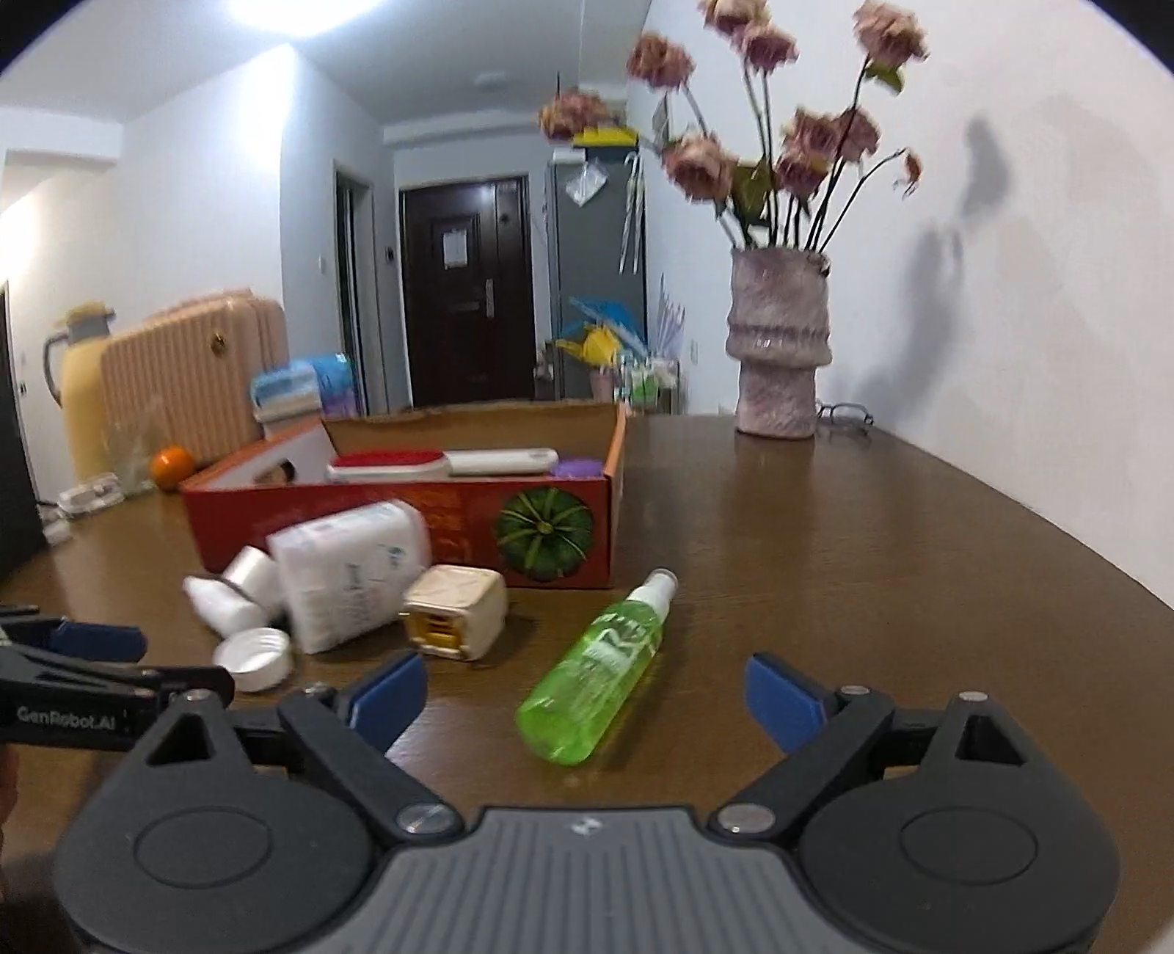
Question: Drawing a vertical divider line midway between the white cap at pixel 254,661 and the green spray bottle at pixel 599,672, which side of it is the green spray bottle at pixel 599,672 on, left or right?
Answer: right

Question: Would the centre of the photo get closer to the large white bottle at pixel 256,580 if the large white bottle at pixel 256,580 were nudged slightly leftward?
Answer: no

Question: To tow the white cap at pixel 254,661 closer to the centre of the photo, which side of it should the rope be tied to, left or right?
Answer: right

